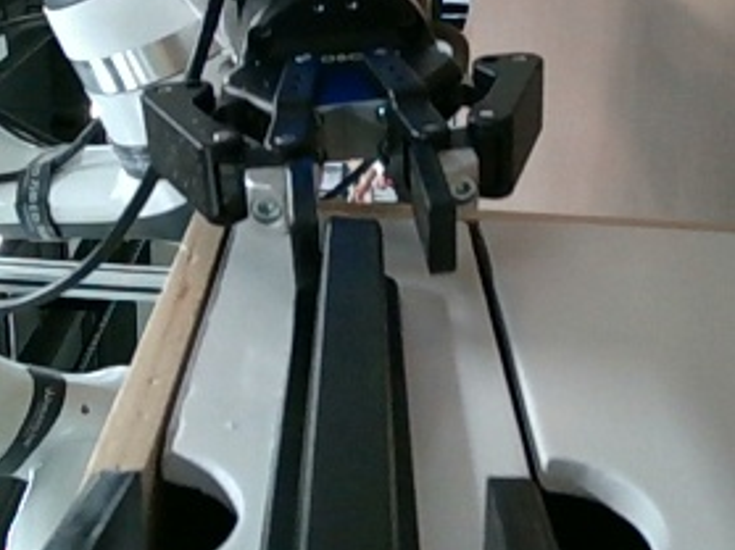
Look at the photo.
1. Tell me the distance from the viewpoint to pixel (x=238, y=67). Tell me briefly.
13.0 inches or so.
2. What's the depth to pixel (x=462, y=282)? Tell me briefly.
11.8 inches or so.
3. Seen from the camera, which is farther off, pixel (x=565, y=188) or pixel (x=680, y=69)? Tell me briefly.
It's pixel (x=565, y=188).
4. which of pixel (x=56, y=509) and pixel (x=538, y=390) does the camera see from farther away
Tell me briefly.
Farther: pixel (x=56, y=509)
5. What's the range from the camera to pixel (x=522, y=219)? Tell me briefly.
Close to 13.9 inches.
